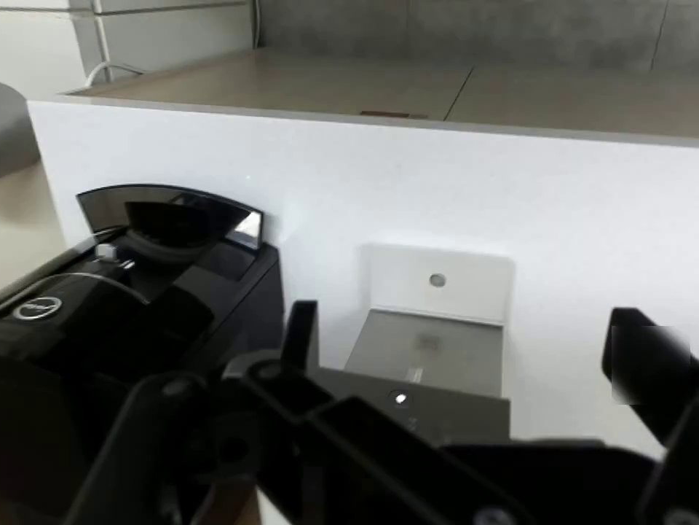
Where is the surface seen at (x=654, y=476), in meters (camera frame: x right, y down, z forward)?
(0.045, 0.032, 0.078)

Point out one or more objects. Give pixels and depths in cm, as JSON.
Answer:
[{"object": "white counter", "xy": [587, 219], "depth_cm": 61.3}]

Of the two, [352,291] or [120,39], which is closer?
[352,291]

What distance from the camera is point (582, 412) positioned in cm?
73.9

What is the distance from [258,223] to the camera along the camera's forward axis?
0.704 m

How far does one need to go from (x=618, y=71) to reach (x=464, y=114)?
2.188 feet

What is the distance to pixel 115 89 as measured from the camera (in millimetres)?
865

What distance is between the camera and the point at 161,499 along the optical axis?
8.1cm

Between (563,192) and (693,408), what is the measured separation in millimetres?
549

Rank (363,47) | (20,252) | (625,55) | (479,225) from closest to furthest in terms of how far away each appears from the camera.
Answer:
(479,225)
(20,252)
(625,55)
(363,47)

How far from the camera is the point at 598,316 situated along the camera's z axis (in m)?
0.668

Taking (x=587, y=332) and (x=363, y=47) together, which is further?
(x=363, y=47)

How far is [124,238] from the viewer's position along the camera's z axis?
70.9 cm

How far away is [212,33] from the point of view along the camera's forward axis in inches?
49.52

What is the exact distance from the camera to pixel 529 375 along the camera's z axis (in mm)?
734

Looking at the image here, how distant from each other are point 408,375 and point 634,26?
1134 mm

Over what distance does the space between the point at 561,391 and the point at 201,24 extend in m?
1.059

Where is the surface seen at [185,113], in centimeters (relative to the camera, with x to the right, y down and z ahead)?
(-20.6, -18.7, 67.9)
